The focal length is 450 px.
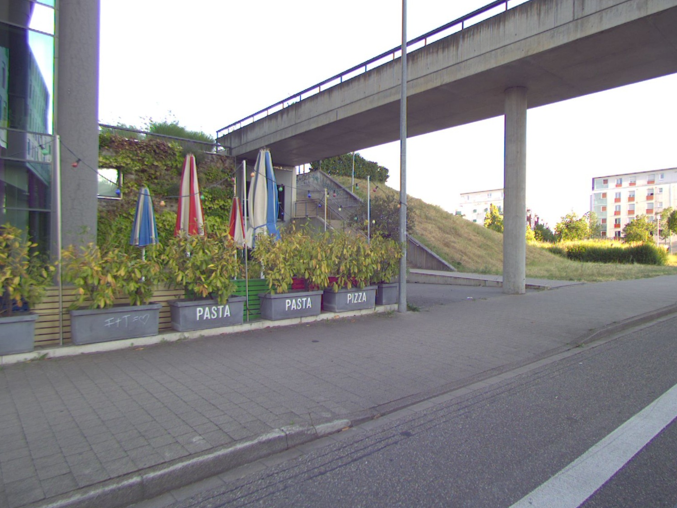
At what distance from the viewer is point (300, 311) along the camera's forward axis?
766cm

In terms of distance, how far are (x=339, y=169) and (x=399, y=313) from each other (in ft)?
68.8

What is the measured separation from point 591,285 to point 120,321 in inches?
511

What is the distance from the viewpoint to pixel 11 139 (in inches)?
485

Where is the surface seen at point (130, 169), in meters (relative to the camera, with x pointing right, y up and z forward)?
(-8.53, 3.36, 18.83)

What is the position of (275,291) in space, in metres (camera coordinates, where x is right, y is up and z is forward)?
(-1.06, -0.61, 7.67)

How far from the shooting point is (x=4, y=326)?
17.1 ft

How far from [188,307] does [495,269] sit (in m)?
16.5

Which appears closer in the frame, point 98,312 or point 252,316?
point 98,312

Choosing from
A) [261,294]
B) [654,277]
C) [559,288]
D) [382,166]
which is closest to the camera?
[261,294]

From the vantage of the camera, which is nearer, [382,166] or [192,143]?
[192,143]

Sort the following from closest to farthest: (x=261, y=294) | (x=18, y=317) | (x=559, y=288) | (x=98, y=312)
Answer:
(x=18, y=317) < (x=98, y=312) < (x=261, y=294) < (x=559, y=288)

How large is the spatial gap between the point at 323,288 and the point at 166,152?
14587 mm

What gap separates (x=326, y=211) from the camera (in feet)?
87.7

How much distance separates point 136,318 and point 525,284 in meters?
11.3

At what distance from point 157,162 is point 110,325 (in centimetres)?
1505

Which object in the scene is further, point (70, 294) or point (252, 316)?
point (252, 316)

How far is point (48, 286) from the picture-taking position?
18.8 feet

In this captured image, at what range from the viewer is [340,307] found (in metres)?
8.20

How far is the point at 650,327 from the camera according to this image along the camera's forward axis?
7.82 m

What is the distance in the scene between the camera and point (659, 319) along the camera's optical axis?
860cm

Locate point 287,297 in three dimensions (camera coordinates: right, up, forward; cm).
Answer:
(-83, -69, 748)

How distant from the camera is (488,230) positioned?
99.2 ft
